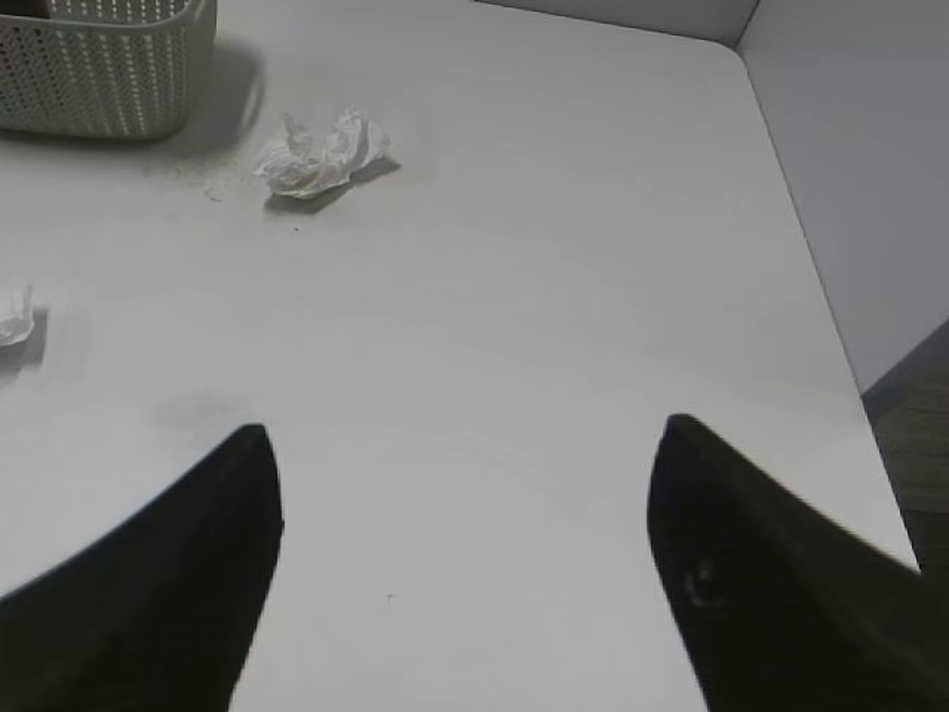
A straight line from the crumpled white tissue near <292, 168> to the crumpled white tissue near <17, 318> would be 17.0 cm long.
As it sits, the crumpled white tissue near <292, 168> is 3.8 cm tall.
